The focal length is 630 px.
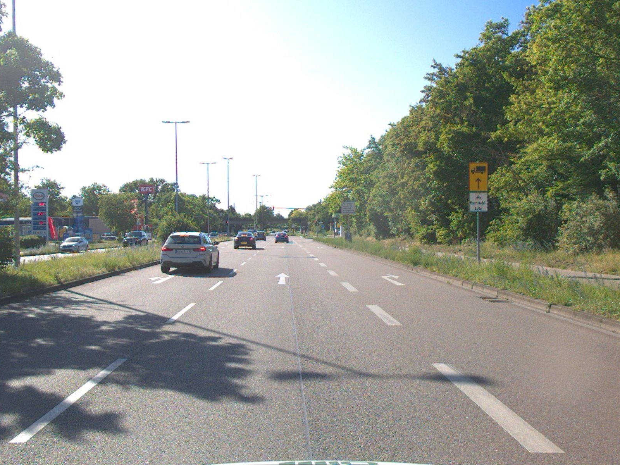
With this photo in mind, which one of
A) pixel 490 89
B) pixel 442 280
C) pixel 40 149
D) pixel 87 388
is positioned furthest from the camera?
pixel 490 89

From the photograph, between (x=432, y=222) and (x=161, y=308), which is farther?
(x=432, y=222)

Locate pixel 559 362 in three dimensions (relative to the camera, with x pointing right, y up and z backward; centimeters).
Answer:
(302, -150, -767)

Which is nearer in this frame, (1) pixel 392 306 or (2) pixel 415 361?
(2) pixel 415 361

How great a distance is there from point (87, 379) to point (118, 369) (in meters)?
0.50

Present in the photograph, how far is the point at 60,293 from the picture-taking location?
15.6 m

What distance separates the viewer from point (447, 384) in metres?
6.55

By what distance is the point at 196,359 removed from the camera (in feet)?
25.2

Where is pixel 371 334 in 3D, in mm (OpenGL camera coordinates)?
(941, -1482, -9587)

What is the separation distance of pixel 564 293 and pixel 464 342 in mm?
5065

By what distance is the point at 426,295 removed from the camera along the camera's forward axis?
15354 millimetres

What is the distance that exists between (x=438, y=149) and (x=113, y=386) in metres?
36.2

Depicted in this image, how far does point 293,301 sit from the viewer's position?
14.0 meters

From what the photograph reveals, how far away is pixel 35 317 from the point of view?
1122 centimetres

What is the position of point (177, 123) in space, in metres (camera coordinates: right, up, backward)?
(-11.12, 8.69, -52.09)

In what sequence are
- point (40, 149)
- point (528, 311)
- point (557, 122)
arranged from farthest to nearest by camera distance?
1. point (557, 122)
2. point (40, 149)
3. point (528, 311)

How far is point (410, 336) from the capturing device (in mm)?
9366

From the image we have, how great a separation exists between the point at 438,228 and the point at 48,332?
107ft

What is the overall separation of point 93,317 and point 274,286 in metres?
7.17

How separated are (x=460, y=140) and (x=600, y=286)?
24.7m

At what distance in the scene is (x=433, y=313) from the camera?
1218 cm

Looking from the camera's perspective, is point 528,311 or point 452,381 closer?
point 452,381

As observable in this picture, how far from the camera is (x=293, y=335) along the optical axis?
9.46 m
